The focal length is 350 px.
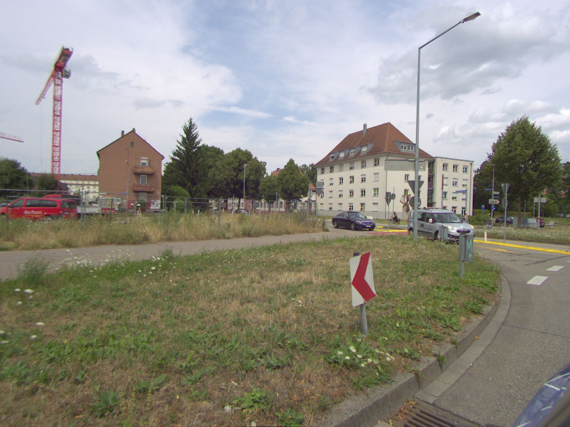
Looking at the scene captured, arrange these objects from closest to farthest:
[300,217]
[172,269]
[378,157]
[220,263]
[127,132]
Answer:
[172,269], [220,263], [300,217], [127,132], [378,157]

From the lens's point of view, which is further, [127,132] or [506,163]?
[127,132]

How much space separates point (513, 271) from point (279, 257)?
6.15m

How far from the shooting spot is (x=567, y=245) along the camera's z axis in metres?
18.1

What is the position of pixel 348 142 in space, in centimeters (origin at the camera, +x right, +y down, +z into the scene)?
(1412, -1532, 7915)

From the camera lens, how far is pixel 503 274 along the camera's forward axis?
8.37 meters

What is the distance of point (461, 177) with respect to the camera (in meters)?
72.1

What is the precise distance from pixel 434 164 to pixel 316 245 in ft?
209

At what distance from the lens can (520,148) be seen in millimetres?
36712

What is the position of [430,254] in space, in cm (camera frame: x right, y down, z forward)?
(436, 118, 1078)

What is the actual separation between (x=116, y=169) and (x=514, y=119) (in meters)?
54.3

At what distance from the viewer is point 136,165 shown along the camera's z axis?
5513 cm

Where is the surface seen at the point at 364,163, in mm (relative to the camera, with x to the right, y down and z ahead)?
(15463, -9436, 69340)

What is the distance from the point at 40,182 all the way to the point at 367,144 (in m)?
63.9

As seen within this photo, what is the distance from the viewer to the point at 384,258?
1008 centimetres

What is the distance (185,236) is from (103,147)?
46.5 metres

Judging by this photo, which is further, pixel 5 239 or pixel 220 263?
pixel 5 239

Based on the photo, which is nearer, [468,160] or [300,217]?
[300,217]

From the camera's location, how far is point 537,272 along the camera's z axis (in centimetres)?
927

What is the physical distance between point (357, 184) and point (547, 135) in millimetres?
35994

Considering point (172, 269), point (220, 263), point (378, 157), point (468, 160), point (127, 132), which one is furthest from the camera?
point (468, 160)

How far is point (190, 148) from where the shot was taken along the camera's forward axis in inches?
2686

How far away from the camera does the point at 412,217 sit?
2184 centimetres
